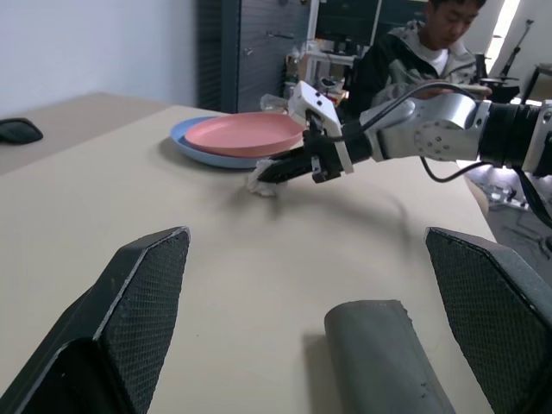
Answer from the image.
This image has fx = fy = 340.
Measured from the camera, the closer of the dark jacket at pixel (405, 53) and the surface at (163, 278) is the surface at (163, 278).
Between the surface at (459, 269) and the surface at (435, 52), the more distant from the lens is the surface at (435, 52).
The camera is separated from the surface at (483, 222) by 435 mm.
The depth gap between the surface at (137, 285) and the farther surface at (319, 179) is 338 mm.
